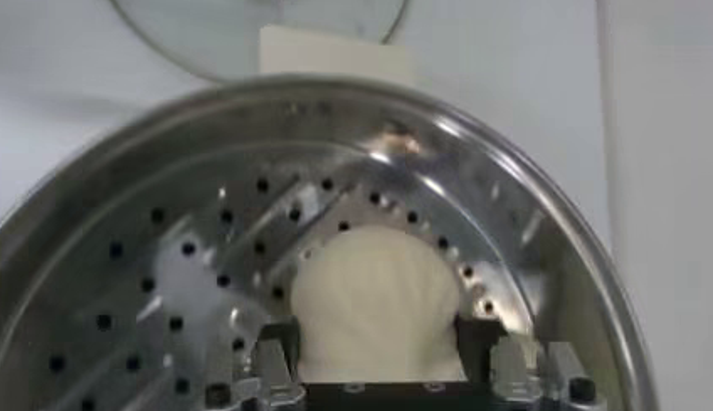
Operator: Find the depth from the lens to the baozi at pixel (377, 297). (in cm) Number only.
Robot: 22.6
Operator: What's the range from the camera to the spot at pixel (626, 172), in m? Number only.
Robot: 0.537
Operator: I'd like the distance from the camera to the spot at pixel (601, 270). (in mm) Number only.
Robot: 265
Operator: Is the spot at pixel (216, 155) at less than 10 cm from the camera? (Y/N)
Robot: N
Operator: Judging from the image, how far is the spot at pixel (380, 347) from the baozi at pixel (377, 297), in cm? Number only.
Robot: 2.0
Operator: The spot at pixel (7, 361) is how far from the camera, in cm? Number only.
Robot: 23.1
